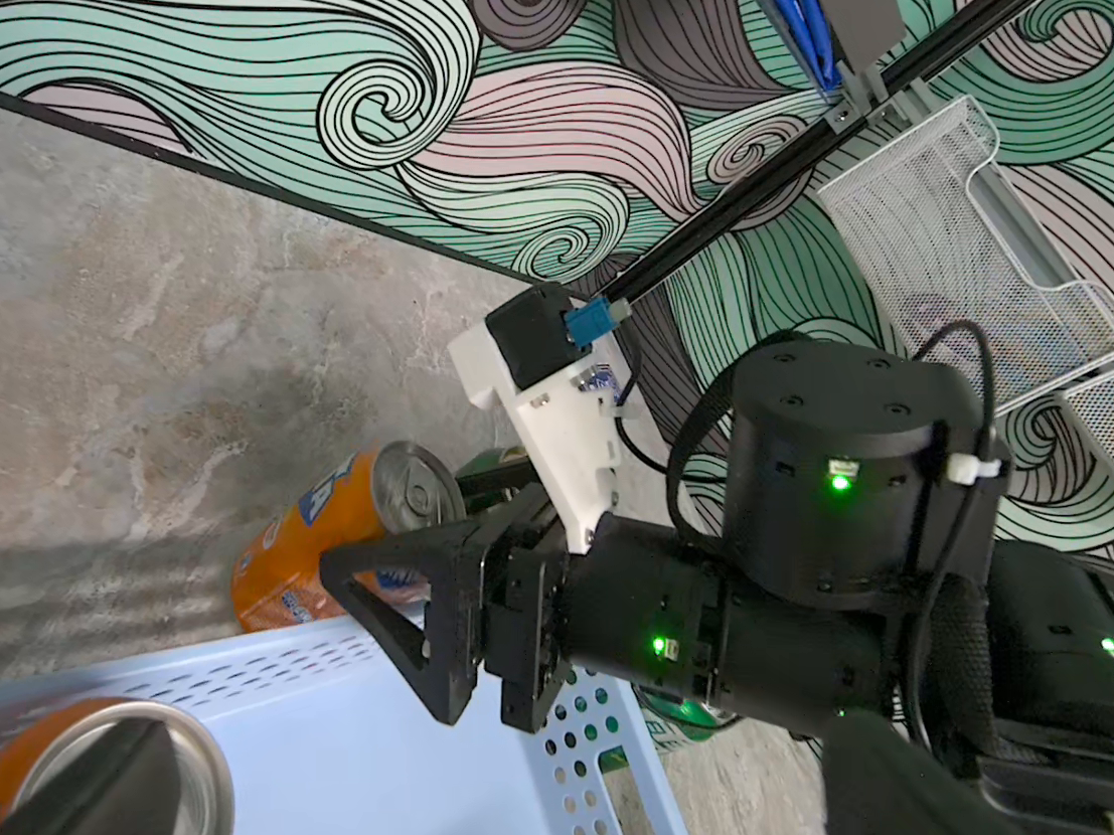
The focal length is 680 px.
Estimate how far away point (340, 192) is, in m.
0.59
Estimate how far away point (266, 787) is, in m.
0.30
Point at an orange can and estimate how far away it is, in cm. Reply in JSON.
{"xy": [384, 494], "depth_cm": 28.9}
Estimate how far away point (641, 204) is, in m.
0.81
